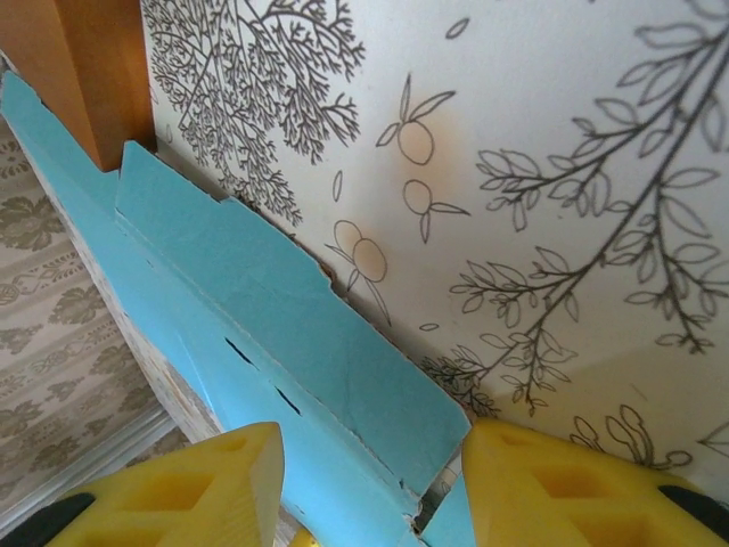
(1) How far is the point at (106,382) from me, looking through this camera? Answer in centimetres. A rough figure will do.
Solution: The range from the camera to the point at (106,382) is 66 centimetres.
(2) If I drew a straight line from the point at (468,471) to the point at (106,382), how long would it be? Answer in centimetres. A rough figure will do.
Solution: The straight-line distance between the point at (468,471) and the point at (106,382) is 71 centimetres.
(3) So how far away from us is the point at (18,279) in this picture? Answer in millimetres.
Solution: From where the picture was taken, the point at (18,279) is about 449 millimetres away.
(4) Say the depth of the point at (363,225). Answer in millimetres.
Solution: From where the picture was taken, the point at (363,225) is about 85 millimetres away.
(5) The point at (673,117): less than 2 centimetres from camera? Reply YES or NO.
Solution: NO
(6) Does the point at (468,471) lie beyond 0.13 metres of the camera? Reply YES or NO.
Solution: NO
